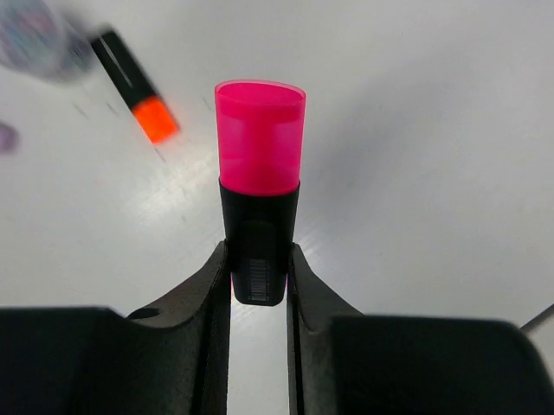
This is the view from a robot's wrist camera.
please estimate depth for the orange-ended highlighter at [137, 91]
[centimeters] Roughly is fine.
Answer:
Estimated at 29 cm.
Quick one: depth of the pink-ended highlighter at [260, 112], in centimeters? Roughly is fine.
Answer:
9 cm from the camera.
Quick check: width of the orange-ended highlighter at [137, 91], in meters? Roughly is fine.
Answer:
0.03 m wide.
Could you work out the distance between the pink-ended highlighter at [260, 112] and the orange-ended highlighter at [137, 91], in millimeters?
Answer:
Estimated: 247 mm.
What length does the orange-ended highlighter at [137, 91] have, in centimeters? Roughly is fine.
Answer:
Maybe 10 cm.
